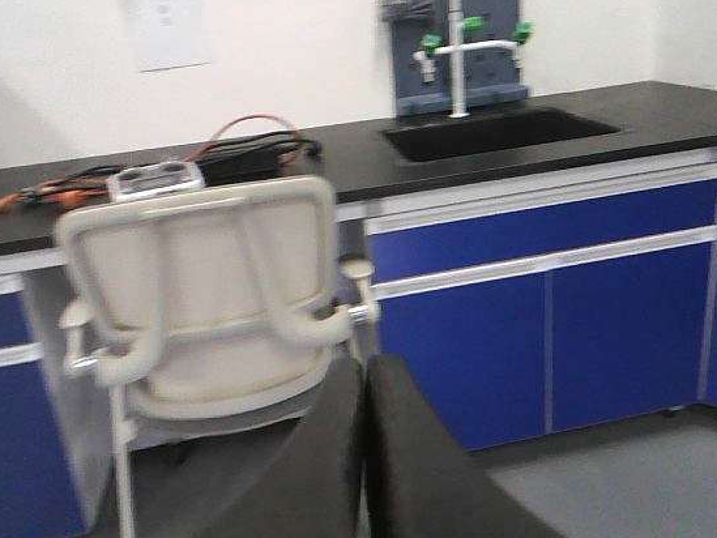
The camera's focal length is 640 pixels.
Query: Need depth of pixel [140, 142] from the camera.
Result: 1.8 metres
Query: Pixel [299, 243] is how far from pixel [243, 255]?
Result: 0.1 metres
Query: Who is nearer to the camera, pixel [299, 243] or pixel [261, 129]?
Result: pixel [299, 243]
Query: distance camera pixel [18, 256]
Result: 1.2 metres
